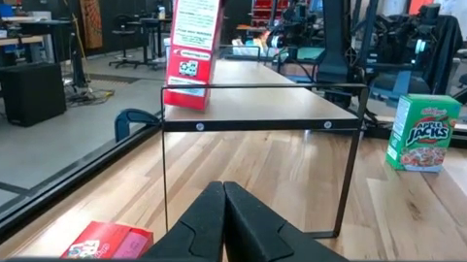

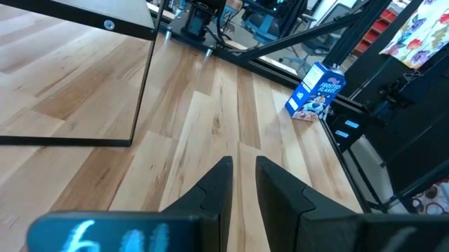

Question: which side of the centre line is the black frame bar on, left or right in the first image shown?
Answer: right

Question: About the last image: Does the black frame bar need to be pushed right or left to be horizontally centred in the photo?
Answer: right

